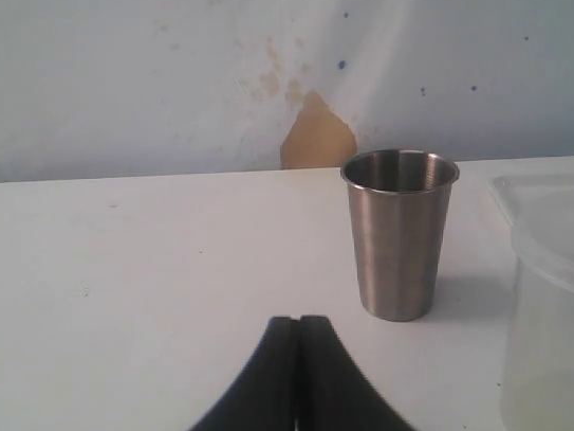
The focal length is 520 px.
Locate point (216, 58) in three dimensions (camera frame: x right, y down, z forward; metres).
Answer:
(-0.094, -0.208, 0.691)

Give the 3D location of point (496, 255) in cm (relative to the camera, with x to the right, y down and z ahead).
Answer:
(20.1, 3.9, 50.2)

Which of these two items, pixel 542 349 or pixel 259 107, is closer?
pixel 542 349

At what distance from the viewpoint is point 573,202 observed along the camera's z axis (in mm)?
268

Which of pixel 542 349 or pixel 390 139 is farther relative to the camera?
pixel 390 139

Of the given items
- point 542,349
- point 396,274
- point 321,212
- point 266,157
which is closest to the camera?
point 542,349

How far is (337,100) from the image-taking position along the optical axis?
716 mm

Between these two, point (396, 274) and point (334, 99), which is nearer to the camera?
point (396, 274)

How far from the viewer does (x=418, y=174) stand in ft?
1.40

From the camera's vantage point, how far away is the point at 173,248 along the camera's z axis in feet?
1.80

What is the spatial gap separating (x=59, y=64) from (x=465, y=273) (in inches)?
22.52

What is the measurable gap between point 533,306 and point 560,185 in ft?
1.46

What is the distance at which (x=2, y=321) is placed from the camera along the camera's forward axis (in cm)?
44.9

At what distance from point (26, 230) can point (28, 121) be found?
0.20 meters

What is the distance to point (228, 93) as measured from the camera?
71.2 cm

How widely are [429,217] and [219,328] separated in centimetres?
18.8

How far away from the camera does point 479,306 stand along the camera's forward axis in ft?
1.42

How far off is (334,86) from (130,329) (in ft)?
1.42

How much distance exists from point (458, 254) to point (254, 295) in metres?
0.20

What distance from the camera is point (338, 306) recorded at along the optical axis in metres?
0.44

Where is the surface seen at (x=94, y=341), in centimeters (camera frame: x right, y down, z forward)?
(-15.2, 10.0, 41.8)

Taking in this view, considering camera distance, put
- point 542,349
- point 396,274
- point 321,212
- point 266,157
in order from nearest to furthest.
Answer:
point 542,349 → point 396,274 → point 321,212 → point 266,157

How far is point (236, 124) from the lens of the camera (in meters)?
0.73
